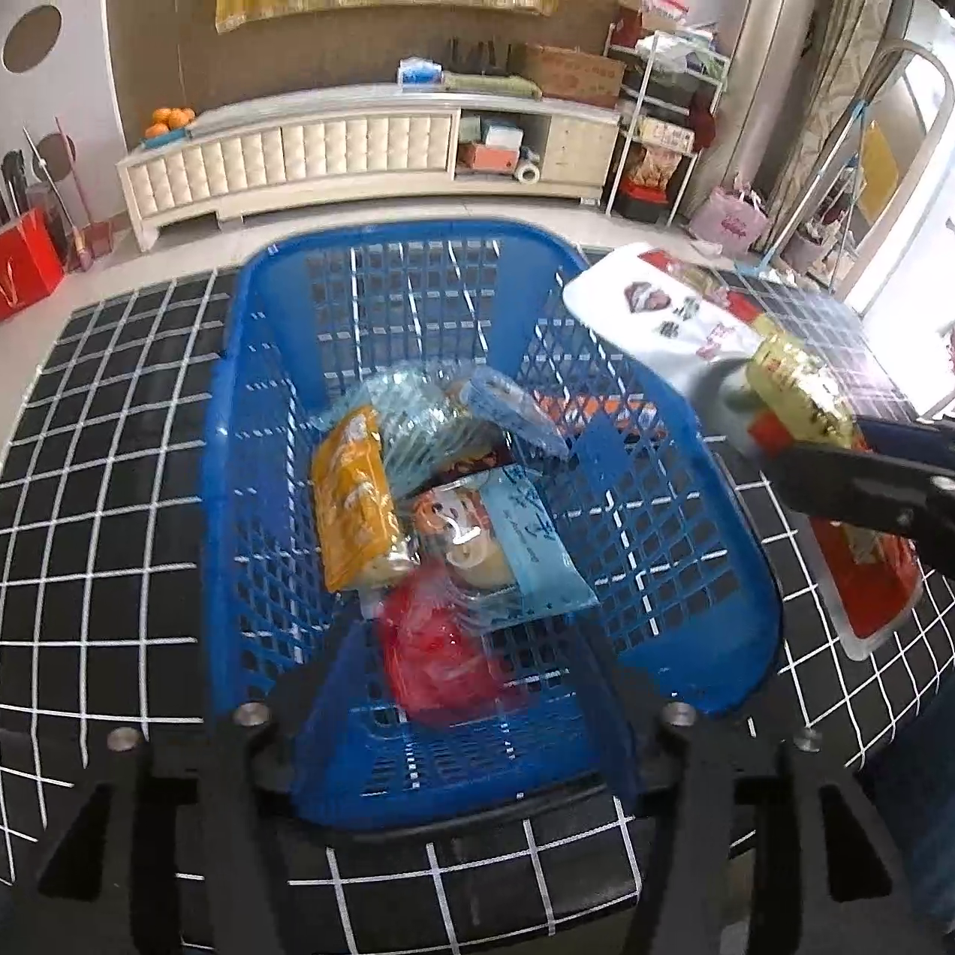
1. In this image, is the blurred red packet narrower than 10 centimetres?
Yes.
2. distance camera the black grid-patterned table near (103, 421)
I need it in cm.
28.8 centimetres.
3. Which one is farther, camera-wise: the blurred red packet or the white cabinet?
The white cabinet.
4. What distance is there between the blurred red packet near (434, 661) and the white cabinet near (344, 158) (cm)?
155.4 centimetres.
